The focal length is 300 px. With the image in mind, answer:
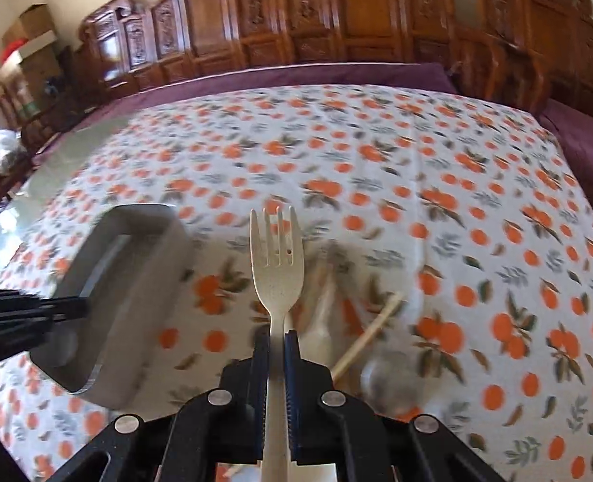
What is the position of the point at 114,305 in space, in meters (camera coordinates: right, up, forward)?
(-0.200, -0.068, 0.278)

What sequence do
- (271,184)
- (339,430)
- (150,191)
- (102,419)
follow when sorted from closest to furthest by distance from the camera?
(339,430)
(102,419)
(271,184)
(150,191)

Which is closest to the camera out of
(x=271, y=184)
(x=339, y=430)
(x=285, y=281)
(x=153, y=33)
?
(x=339, y=430)

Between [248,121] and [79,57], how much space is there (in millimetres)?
1841

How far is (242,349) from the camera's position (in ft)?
0.77

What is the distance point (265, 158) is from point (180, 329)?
0.26m

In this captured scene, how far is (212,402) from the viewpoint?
69 millimetres

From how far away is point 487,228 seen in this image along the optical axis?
0.28 metres

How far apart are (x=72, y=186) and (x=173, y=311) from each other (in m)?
0.47

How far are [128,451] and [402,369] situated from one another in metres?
0.20

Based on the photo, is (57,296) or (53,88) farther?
(53,88)

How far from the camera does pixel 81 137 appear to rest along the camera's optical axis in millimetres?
741

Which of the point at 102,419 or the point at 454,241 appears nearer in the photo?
the point at 102,419

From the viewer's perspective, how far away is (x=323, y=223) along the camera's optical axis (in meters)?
0.31

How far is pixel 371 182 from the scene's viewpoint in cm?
34.8

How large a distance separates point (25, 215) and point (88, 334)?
1.663 ft

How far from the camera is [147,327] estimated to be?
0.23 m

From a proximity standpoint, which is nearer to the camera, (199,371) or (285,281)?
(285,281)

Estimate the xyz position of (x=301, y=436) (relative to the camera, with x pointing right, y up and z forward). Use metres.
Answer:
(0.002, -0.047, 0.061)

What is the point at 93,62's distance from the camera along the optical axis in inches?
51.38

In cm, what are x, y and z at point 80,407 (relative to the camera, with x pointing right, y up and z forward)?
(-21.3, -16.2, 20.2)

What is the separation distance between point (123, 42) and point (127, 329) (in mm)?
1774

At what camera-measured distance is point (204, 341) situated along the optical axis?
0.24 m
